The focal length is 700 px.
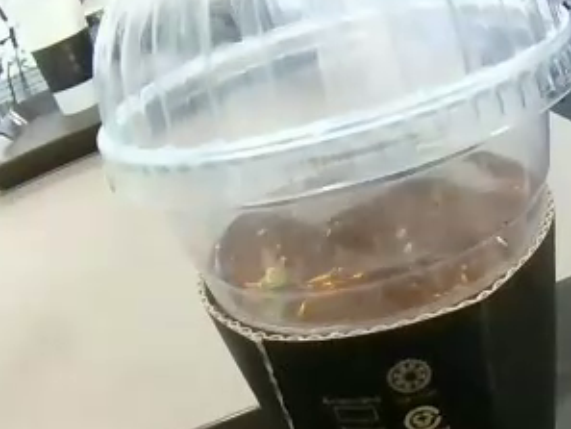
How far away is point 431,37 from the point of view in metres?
0.087

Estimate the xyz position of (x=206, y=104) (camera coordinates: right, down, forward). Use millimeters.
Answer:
(-11, -14, 91)

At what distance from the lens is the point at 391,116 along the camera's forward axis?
0.280ft

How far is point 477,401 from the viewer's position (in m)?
0.117

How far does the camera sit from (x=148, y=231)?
46.9cm

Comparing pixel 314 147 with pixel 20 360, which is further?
pixel 20 360

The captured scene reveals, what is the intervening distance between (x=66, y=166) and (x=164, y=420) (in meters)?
0.434

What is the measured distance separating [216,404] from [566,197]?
211mm

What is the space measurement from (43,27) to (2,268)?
37.4 centimetres

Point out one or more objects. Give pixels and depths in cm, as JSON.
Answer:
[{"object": "dome-lidded cup", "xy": [368, 249], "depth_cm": 9.7}]

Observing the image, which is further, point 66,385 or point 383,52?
point 66,385

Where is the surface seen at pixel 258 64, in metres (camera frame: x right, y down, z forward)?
(-0.004, -0.019, 0.089)

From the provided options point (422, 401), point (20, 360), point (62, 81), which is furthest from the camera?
point (62, 81)

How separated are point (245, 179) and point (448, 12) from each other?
3.5cm

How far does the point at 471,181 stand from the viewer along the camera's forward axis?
0.308ft

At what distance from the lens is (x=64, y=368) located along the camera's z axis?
35.4cm

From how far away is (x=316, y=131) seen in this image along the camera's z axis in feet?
0.280

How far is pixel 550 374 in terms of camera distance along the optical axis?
13.0 cm
